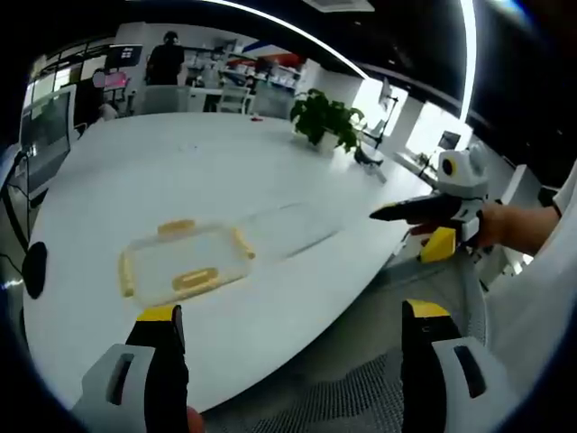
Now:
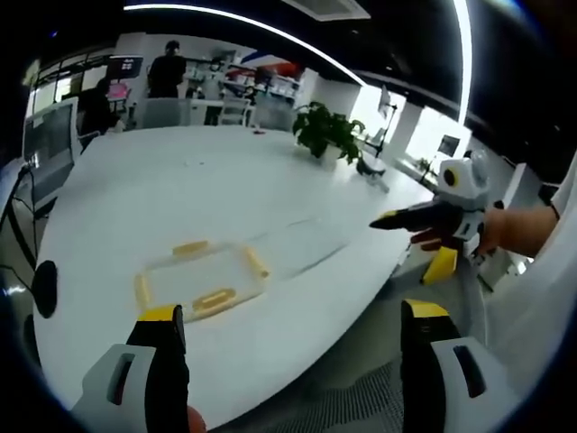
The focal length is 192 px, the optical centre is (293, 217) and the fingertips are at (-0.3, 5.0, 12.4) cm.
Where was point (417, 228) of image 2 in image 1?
[416, 221]
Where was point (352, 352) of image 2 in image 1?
[341, 341]
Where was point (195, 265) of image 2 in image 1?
[179, 245]
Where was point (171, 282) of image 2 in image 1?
[155, 262]
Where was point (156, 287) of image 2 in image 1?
[139, 266]
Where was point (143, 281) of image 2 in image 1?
[126, 259]
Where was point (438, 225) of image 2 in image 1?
[436, 217]
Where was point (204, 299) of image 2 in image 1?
[184, 277]
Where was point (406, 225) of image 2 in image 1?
[404, 216]
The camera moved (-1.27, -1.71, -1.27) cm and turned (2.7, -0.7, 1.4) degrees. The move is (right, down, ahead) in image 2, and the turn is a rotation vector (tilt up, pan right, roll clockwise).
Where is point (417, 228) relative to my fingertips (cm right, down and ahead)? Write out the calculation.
Match in image 1: (416, 221)
Lens distortion: too large to triangulate
Depth by eye ≈ 25.8 cm
Right of the camera ≈ 19.8 cm
Down from the camera ≈ 1.8 cm
From the fingertips = (right, down, depth) - fingertips = (19.8, 1.8, 25.8) - (-0.3, 5.0, 12.4) = (20.1, -3.2, 13.4) cm
Between the fingers? no
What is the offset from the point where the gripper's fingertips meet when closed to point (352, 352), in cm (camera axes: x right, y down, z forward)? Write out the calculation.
Match in image 1: (341, 341)
Lens distortion: too large to triangulate
Depth by eye ≈ 21.8 cm
Right of the camera ≈ 8.5 cm
Down from the camera ≈ 19.6 cm
From the fingertips = (right, down, depth) - fingertips = (8.5, 19.6, 21.8) - (-0.3, 5.0, 12.4) = (8.8, 14.6, 9.4) cm
Between the fingers? no
